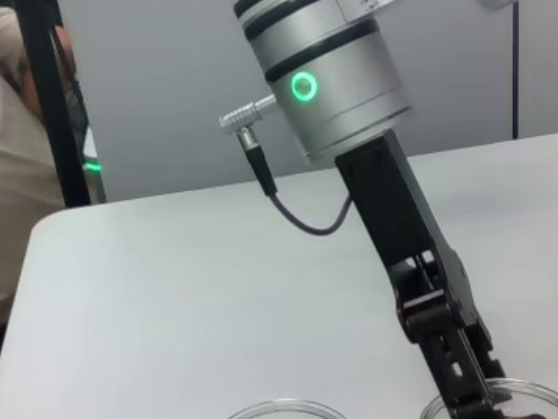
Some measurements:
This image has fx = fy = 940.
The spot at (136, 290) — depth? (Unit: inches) Depth: 25.5 inches.
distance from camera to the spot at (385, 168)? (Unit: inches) Maybe 16.7 inches.
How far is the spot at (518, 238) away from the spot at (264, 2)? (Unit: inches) It's about 12.0 inches.
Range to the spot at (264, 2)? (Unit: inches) The spot at (264, 2) sits about 16.3 inches away.
